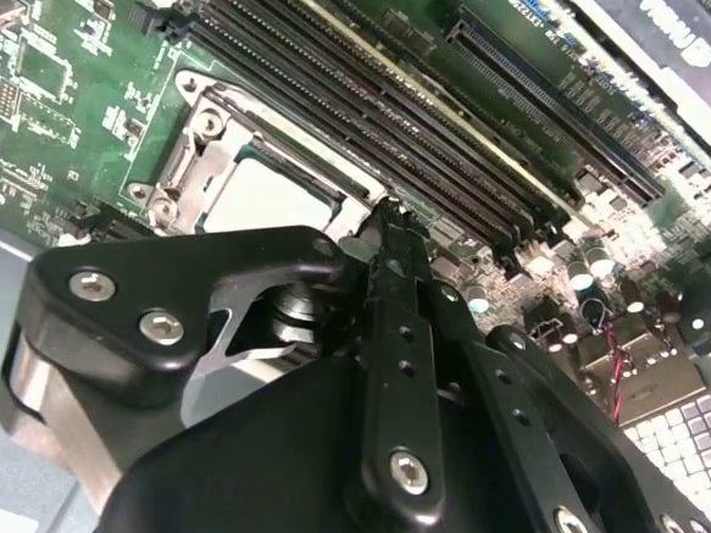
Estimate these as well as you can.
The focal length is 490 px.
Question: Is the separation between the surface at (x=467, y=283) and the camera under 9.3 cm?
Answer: Nope.

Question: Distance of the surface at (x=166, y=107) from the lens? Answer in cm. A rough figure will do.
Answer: Approximately 17 cm.

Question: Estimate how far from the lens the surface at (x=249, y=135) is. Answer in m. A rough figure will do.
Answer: Approximately 0.17 m.

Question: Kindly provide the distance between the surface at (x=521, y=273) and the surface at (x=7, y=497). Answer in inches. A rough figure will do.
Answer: Approximately 8 in.

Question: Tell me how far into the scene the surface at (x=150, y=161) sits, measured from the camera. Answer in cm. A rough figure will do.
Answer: Approximately 19 cm.

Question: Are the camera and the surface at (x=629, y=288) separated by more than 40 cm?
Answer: Nope.

